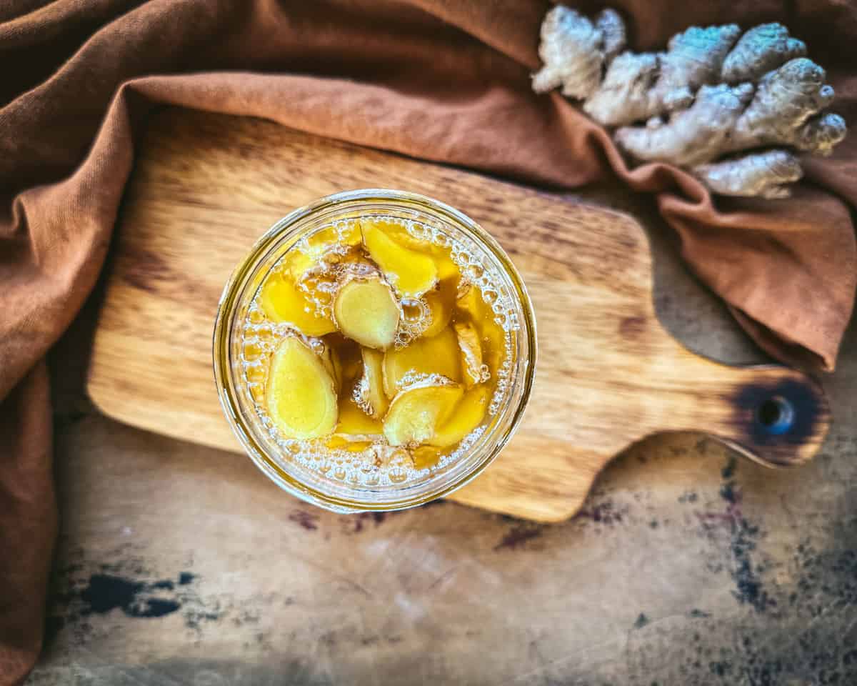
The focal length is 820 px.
In this picture, how far from the camera is the wooden cutting board at (x=535, y=228)? Tell me briefly. Looks like 10.8 inches.
What's the camera depth reading for the glass jar at (x=468, y=258)? Tell me briefly. It's 9.8 inches away.
please estimate depth for the ginger slice at (x=300, y=391)
Tell me briefly. Maybe 8.8 inches.
Which of these is closer to the viewer: the jar rim at (x=292, y=232) or the surface at (x=678, y=301)? Tell me briefly. The jar rim at (x=292, y=232) is the nearer one.
Quick sanity check: the ginger root at (x=698, y=98) more than 20 inches out from the camera? No
